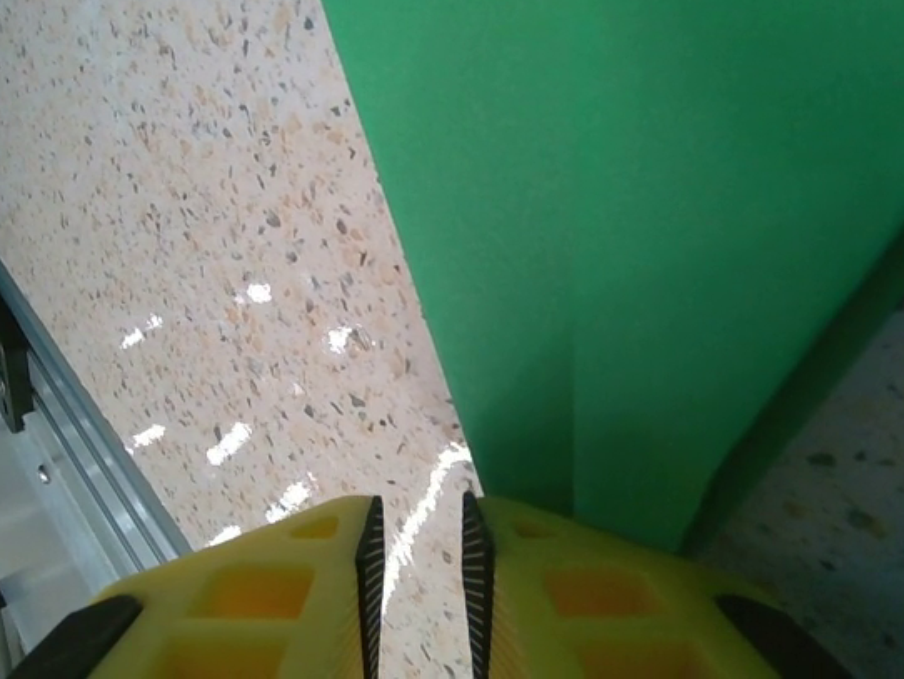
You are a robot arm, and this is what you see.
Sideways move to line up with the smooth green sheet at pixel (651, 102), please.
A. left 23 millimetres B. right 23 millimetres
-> B
